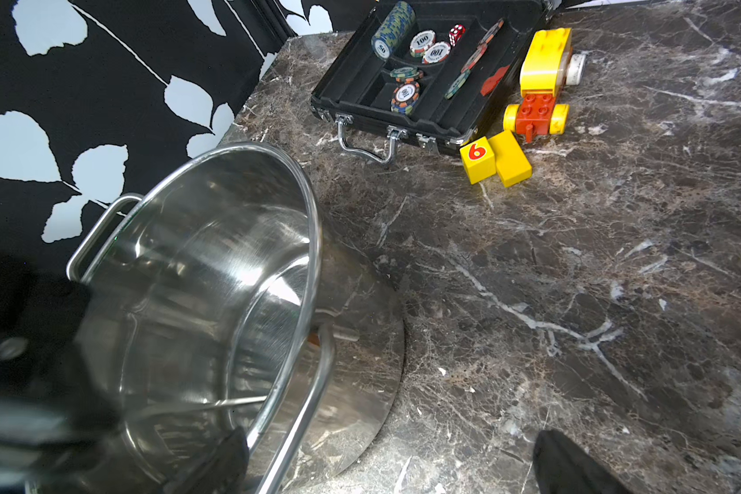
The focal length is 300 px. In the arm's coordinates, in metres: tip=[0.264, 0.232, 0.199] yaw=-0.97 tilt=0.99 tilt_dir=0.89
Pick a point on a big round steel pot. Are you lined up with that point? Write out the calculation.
Big round steel pot: pixel (238, 306)
Where the gripper would land if it went straight down: (478, 438)
Gap right in the image ≈ -0.255 m
Gap up in the image ≈ 0.126 m
Image right, in the arm's axes = (cos(yaw), sin(yaw)) = (cos(-0.97), sin(-0.97)) = (0.565, -0.825)
Image up, in the arm's axes = (-sin(yaw), cos(yaw)) = (0.825, 0.565)
Move = gap right × image right + gap up × image up = -0.255 × (0.565, -0.825) + 0.126 × (0.825, 0.565) = (-0.040, 0.282) m
New position = tip + move = (0.264, 0.232) + (-0.040, 0.282) = (0.224, 0.514) m
Distance to move = √((-0.040)² + 0.282²) = 0.285 m
Lined up (within 0.02 m)? 0.285 ≥ 0.02, so no
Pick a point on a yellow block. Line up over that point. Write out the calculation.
Yellow block: pixel (512, 164)
Where the gripper would land if it went straight down: (478, 438)
Gap right in the image ≈ 0.069 m
Gap up in the image ≈ 0.239 m
Image right, in the arm's axes = (cos(yaw), sin(yaw)) = (cos(-0.97), sin(-0.97)) = (0.565, -0.825)
Image up, in the arm's axes = (-sin(yaw), cos(yaw)) = (0.825, 0.565)
Move = gap right × image right + gap up × image up = 0.069 × (0.565, -0.825) + 0.239 × (0.825, 0.565) = (0.236, 0.078) m
New position = tip + move = (0.264, 0.232) + (0.236, 0.078) = (0.500, 0.310) m
Distance to move = √(0.236² + 0.078²) = 0.249 m
Lined up before the move (within 0.02 m)? 0.249 ≥ 0.02, so no
